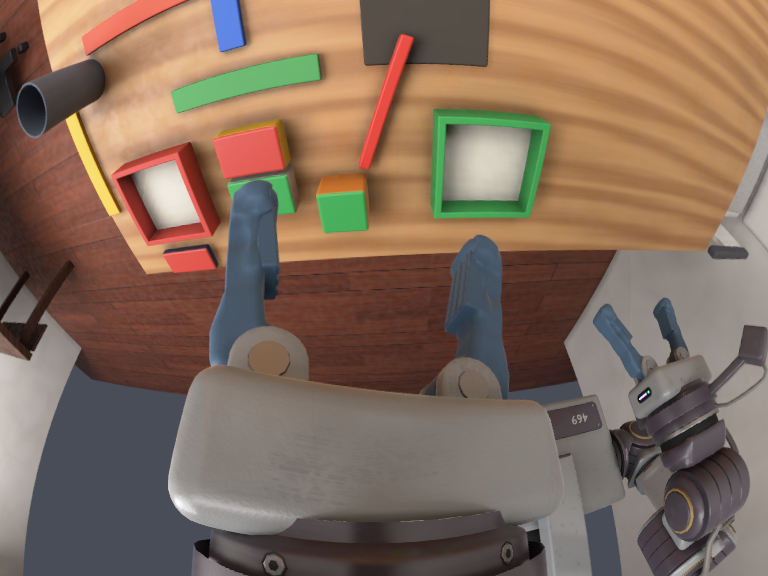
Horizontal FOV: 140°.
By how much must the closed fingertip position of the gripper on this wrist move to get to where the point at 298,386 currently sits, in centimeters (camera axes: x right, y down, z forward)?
(-0.9, 3.9, -7.3)

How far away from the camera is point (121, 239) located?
50.33 inches

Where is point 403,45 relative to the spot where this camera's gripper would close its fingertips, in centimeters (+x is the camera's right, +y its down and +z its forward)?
(2.3, -20.8, 11.7)

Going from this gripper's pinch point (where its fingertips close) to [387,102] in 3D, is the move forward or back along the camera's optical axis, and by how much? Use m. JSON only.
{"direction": "forward", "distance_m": 0.163}

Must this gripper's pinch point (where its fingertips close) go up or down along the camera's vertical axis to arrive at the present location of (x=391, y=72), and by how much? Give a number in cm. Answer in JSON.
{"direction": "up", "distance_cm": 18.9}

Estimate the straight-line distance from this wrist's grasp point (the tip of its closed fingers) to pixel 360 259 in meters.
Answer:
1.344

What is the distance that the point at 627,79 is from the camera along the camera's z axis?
244 mm

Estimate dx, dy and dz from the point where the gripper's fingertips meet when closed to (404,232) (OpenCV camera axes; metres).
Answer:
(0.033, -0.053, 0.308)

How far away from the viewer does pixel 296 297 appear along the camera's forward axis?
1.640 meters

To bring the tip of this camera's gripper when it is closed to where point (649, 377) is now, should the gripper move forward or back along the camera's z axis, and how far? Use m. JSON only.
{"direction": "forward", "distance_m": 0.054}

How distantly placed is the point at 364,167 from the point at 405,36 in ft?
0.509

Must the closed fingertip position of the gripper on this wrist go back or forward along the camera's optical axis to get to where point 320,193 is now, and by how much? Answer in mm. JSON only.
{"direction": "forward", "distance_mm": 208}

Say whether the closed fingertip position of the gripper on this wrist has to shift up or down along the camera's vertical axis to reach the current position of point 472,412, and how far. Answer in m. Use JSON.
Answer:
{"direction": "down", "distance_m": 0.046}

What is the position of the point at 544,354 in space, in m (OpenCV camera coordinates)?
(1.242, 0.515, 2.181)

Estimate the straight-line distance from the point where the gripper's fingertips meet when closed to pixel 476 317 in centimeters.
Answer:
5.3

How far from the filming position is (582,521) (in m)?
0.286

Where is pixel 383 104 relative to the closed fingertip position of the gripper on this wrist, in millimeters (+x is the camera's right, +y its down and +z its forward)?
(4, -165, 165)

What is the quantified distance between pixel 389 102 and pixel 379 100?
0.010 metres

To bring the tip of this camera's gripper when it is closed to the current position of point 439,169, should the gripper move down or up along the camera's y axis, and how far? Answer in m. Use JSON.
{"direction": "up", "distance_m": 0.106}
